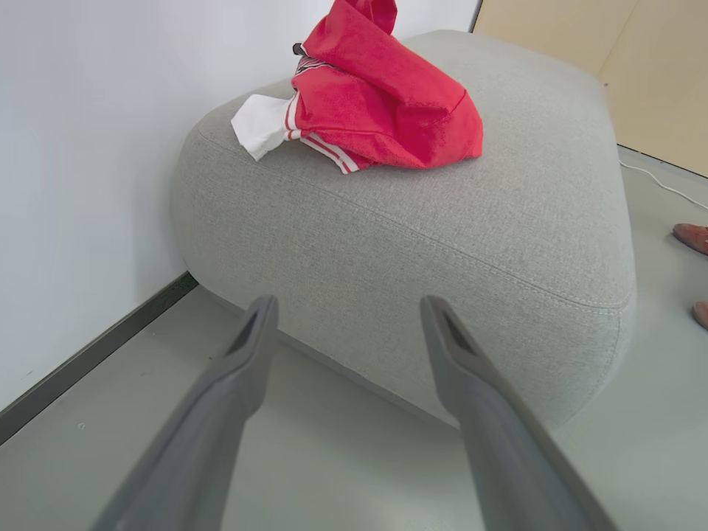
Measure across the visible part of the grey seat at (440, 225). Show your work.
Real span: about 53.3 cm
Endpoints: (173, 212), (630, 235)
Span in the image = sqrt((630 - 173)^2 + (235 - 212)^2) = 458 px
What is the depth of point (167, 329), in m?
0.561
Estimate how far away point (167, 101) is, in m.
0.437
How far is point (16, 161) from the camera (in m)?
0.319
